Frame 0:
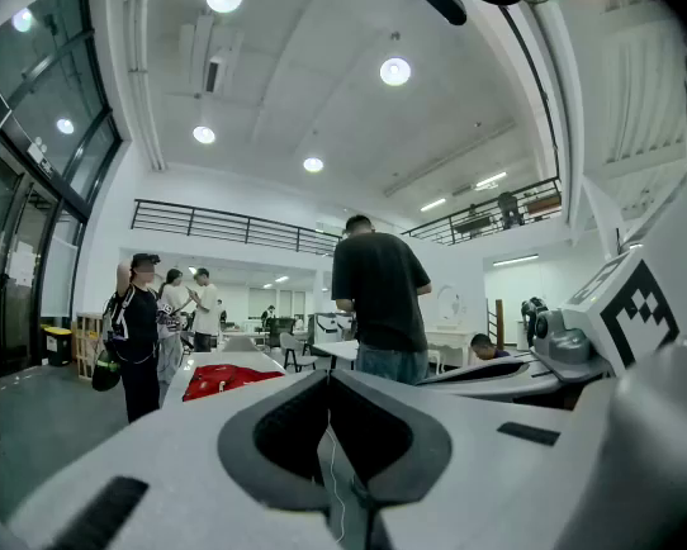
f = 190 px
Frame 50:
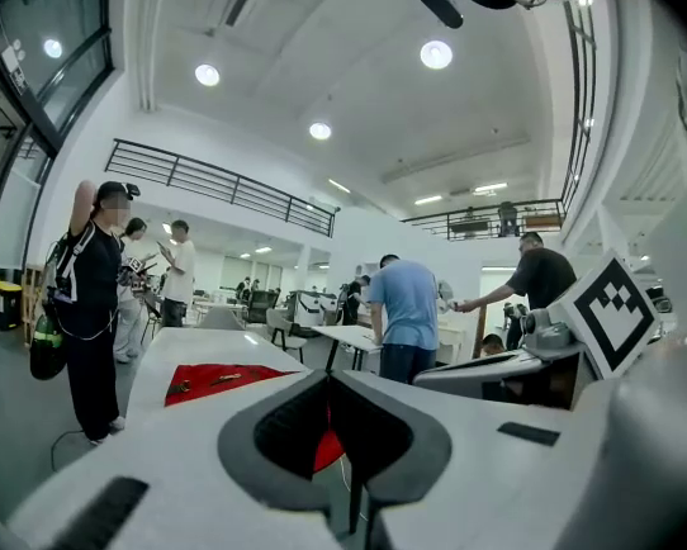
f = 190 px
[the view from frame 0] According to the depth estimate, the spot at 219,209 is 4.42 meters from the camera.
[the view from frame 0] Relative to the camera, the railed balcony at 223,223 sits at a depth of 4.45 meters.
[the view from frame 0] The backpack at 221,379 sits 0.60 meters from the camera.
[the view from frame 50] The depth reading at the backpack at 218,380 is 0.35 meters.
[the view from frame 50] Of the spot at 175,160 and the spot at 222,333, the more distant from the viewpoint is the spot at 175,160.
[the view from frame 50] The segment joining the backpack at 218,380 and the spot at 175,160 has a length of 5.16 meters.
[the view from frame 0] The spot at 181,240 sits 3.67 meters from the camera.
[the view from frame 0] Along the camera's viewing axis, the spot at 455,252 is 3.39 meters out.
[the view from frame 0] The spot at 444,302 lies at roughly 3.36 meters from the camera.
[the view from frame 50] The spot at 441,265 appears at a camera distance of 3.45 meters.
